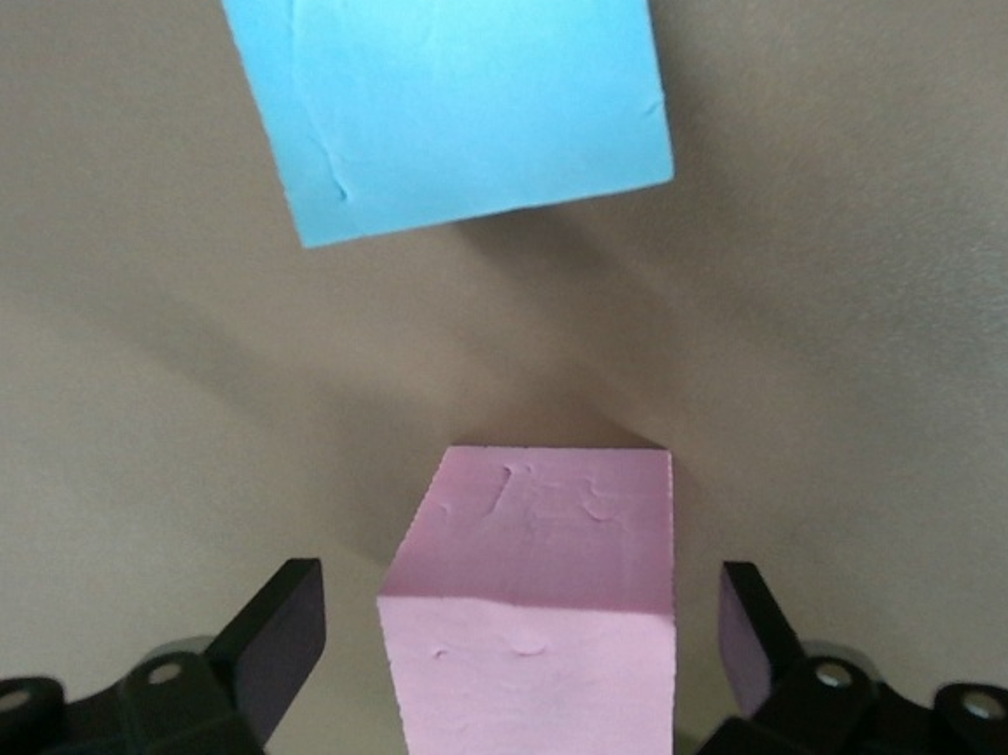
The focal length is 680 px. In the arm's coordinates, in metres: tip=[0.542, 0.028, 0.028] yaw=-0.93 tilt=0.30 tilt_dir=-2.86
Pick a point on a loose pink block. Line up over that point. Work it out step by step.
Loose pink block: at (541, 581)
Going straight down, the gripper lands at: (521, 599)
Error right in the picture ~ 0.007 m
Error up in the picture ~ 0.018 m
Picture right, in the arm's axes = (cos(yaw), sin(yaw)) = (cos(-0.93), sin(-0.93)) = (0.598, -0.802)
Picture up, in the arm's axes = (-sin(yaw), cos(yaw)) = (0.802, 0.598)
Move = error right * picture right + error up * picture up = 0.007 * (0.598, -0.802) + 0.018 * (0.802, 0.598) = (0.019, 0.005) m
Goal = tip + move = (0.542, 0.028) + (0.019, 0.005) = (0.561, 0.033) m
Distance to move = sqrt(0.019**2 + 0.005**2) = 0.01965 m
Lined up already (within 0.02 m)? 0.01965 < 0.02, so yes
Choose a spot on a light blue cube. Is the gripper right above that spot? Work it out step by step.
Light blue cube: at (452, 67)
Going straight down, the gripper lands at: (521, 599)
Error right in the picture ~ 0.000 m
Error up in the picture ~ 0.120 m
Picture right, in the arm's axes = (cos(yaw), sin(yaw)) = (cos(-0.93), sin(-0.93)) = (0.598, -0.802)
Picture up, in the arm's axes = (-sin(yaw), cos(yaw)) = (0.802, 0.598)
Move = error right * picture right + error up * picture up = 0.000 * (0.598, -0.802) + 0.120 * (0.802, 0.598) = (0.096, 0.072) m
Goal = tip + move = (0.542, 0.028) + (0.096, 0.072) = (0.638, 0.100) m
Distance to move = sqrt(0.096**2 + 0.072**2) = 0.120 m
Lined up (within 0.02 m)? 0.120 >= 0.02, so no
